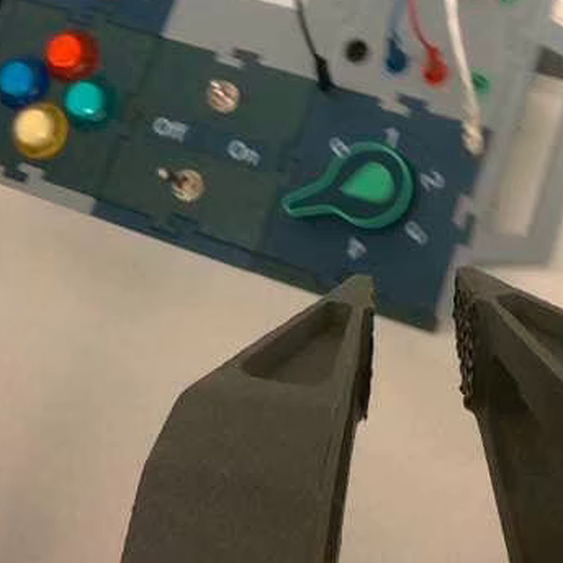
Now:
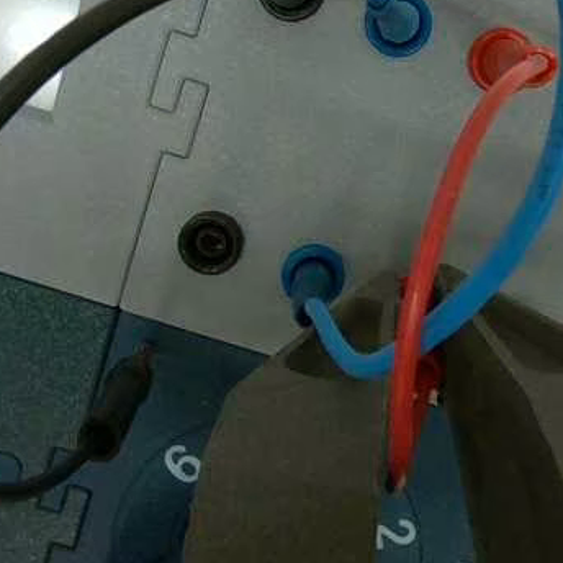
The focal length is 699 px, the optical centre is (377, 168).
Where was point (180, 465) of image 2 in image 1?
[337, 147]
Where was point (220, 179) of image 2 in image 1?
[360, 29]
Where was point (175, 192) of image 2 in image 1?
[343, 35]
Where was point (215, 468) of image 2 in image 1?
on the gripper
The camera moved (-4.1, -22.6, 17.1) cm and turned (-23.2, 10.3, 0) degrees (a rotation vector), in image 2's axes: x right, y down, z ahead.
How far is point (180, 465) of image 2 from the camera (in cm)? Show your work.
In image 1: (337, 147)
Lens distortion: small
Without the rotation = (337, 147) rotated by (23.2, -10.3, 0) degrees = (195, -163)
Disparity in y = -163 − 465 = -628 px
Pixels from centre = -163 − 168 = -331 px
Depth = (focal length × move down − pixels from centre × move ahead) / disparity = (699 × (-22.6) − (-331) × 17.1) / (-628) = (-15797.4 − (-5660.1)) / (-628) = -10137.3 / (-628) = 16.1 cm
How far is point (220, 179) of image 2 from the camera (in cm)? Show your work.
In image 1: (360, 29)
Lens distortion: small
Without the rotation = (360, 29) rotated by (23.2, -10.3, 0) degrees = (215, -320)
Disparity in y = -320 − 179 = -499 px
Pixels from centre = -320 − 168 = -488 px
Depth = (focal length × move down − pixels from centre × move ahead) / disparity = (699 × (-22.6) − (-488) × 17.1) / (-499) = (-15797.4 − (-8344.8)) / (-499) = -7452.6 / (-499) = 14.9 cm
